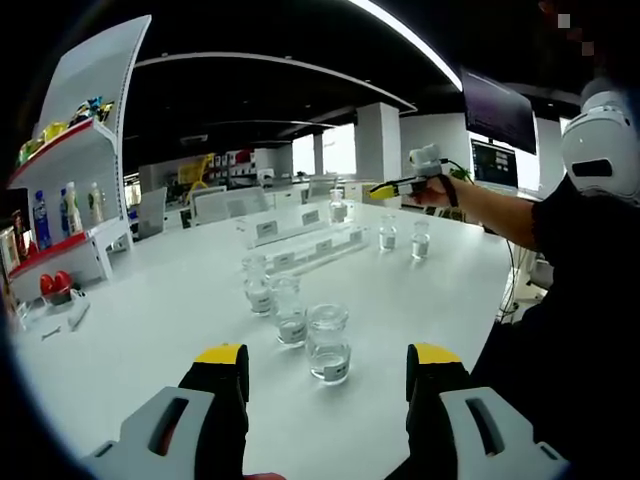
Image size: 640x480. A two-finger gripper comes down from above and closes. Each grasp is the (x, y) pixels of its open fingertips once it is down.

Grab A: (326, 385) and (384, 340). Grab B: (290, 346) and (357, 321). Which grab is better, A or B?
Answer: B

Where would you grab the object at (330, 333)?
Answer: [[297, 339], [358, 336]]

